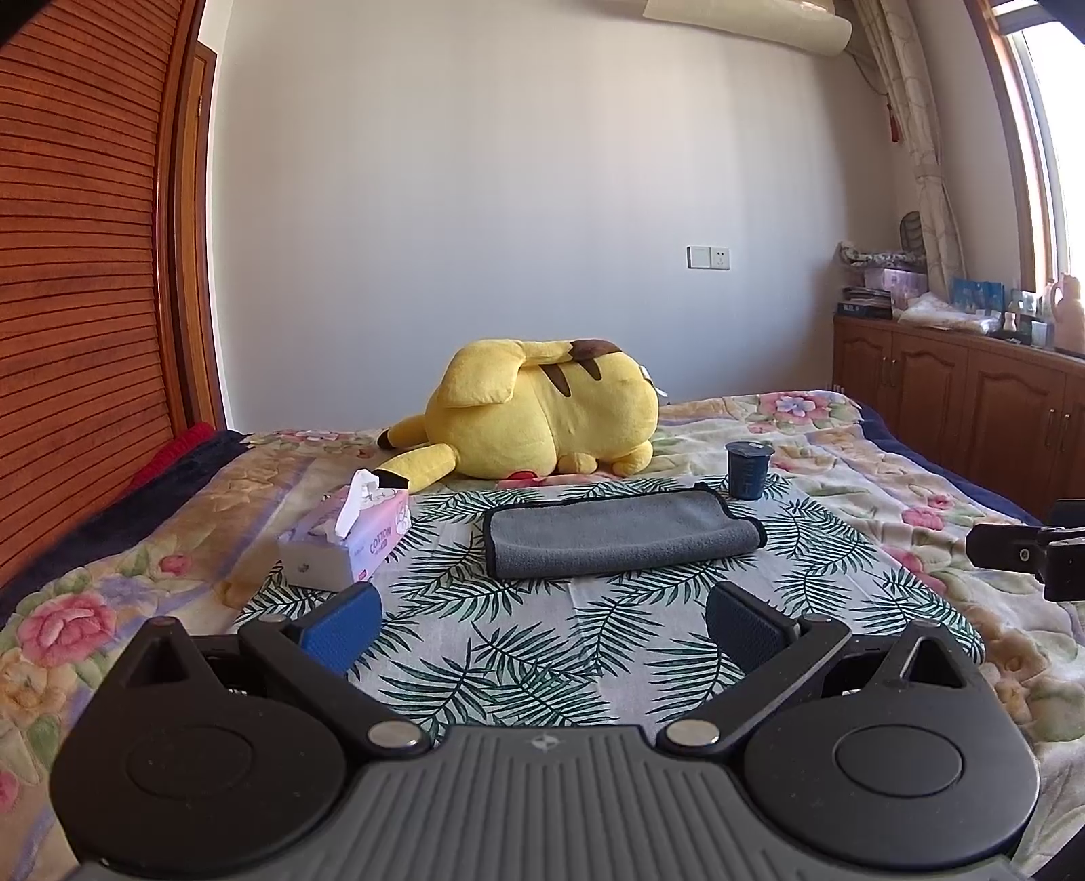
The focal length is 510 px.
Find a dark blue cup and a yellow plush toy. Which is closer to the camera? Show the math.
Dark blue cup: at (747, 469), depth ≈ 62.8 cm
Yellow plush toy: at (536, 425), depth ≈ 78.4 cm
Depths: 62.8 < 78.4
Closer: dark blue cup
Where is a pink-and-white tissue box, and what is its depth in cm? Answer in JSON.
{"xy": [350, 540], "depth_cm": 44.6}
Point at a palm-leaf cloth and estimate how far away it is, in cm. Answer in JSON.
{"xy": [542, 652], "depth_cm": 37.5}
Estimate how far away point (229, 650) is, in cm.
8.2
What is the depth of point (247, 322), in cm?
163.8
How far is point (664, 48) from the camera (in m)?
1.397
